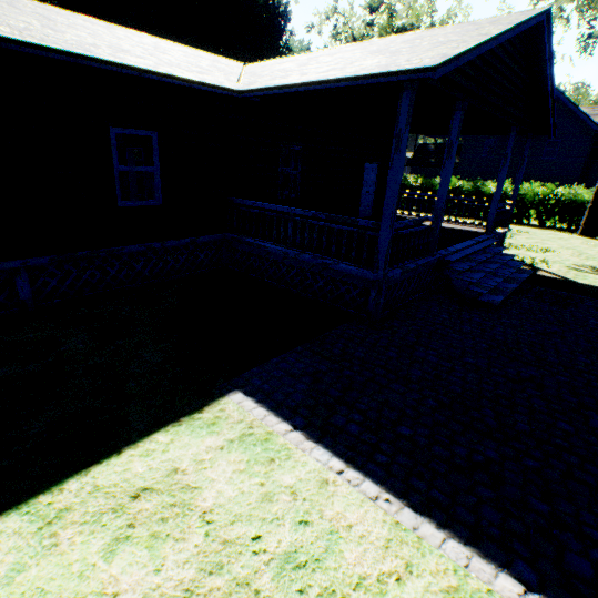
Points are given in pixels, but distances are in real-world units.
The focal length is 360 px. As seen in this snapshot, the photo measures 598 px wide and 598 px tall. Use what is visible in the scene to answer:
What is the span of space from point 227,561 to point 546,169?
39.7 m

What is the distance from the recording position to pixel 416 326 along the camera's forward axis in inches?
296

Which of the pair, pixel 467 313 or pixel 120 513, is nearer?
pixel 120 513

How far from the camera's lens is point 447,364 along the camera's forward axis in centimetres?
615

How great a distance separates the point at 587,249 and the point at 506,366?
15.0 m

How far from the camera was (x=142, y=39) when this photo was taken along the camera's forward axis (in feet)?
33.4

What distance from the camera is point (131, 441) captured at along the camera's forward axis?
4.03 m

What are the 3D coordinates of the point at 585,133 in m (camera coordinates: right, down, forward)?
(23.74, -13.75, 30.21)

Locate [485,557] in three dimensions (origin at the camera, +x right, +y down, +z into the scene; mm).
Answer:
(1597, 2220, 3125)

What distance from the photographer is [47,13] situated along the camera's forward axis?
8131 millimetres

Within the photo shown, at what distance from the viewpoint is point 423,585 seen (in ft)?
9.46

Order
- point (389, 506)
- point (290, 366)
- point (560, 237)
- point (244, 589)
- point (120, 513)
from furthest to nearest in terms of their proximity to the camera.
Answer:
point (560, 237) > point (290, 366) > point (389, 506) > point (120, 513) > point (244, 589)

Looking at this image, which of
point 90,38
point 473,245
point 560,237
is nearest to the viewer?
point 90,38

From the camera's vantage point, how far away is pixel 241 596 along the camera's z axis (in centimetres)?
269

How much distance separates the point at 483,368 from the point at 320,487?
151 inches

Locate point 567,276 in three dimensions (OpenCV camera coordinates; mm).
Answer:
(8887, -742, 12075)

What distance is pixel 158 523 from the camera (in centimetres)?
317

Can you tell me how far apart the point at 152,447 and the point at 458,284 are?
800 cm

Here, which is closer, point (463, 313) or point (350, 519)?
point (350, 519)

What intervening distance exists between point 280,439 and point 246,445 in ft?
1.31

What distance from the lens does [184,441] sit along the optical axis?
4.09 m

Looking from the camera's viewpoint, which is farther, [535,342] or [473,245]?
[473,245]

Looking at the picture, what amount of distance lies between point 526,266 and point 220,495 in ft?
44.1
